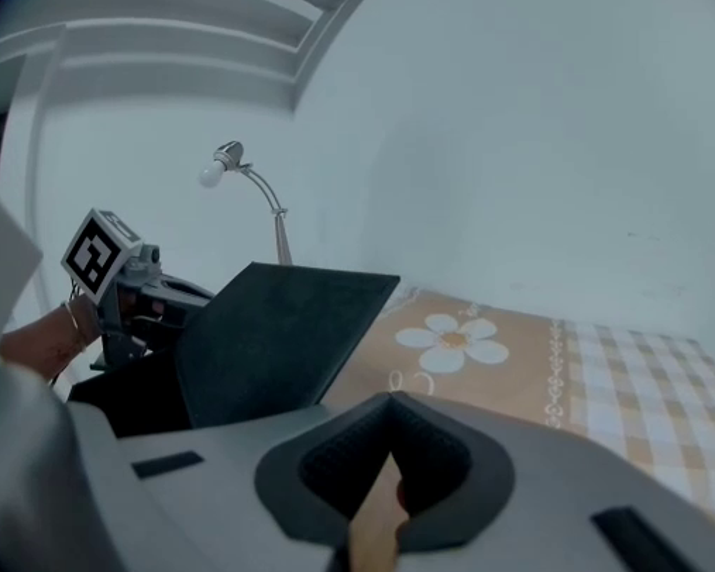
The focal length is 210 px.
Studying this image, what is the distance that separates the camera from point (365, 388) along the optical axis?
23.7cm

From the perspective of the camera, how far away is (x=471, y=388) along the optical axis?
0.20m

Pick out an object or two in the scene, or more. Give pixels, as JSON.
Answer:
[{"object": "lid", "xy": [277, 334]}]

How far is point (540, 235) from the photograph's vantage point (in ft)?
1.00

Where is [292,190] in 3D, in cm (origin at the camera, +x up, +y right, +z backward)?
(39.2, -27.6, -83.5)

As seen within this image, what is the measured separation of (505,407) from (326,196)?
2.448 ft

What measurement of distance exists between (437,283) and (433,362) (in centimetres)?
27.4

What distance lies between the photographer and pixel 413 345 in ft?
1.02

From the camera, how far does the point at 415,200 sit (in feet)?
1.58

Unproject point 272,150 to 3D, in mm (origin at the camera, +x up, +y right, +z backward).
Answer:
(536, -349, -749)

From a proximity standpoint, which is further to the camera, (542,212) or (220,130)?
(220,130)

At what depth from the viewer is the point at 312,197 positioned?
77.1cm

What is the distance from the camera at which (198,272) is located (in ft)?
2.12

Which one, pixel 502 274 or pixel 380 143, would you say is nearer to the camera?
pixel 502 274

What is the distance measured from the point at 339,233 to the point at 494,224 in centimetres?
48.5

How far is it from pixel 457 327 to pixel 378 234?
0.35 metres

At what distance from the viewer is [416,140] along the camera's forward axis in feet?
1.43

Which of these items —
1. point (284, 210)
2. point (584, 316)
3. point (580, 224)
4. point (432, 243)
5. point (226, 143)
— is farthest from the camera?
point (226, 143)
